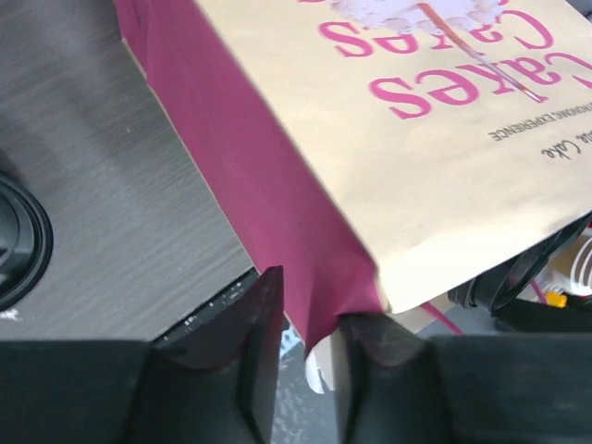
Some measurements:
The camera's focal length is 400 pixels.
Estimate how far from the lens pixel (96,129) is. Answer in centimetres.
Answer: 29.5cm.
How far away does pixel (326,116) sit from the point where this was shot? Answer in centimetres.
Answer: 11.6cm.
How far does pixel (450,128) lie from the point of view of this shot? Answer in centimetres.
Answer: 12.1cm.
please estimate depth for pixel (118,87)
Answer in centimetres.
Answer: 29.3cm.
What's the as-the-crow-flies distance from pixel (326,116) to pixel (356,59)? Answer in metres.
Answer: 0.028m.
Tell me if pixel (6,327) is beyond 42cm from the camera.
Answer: No.
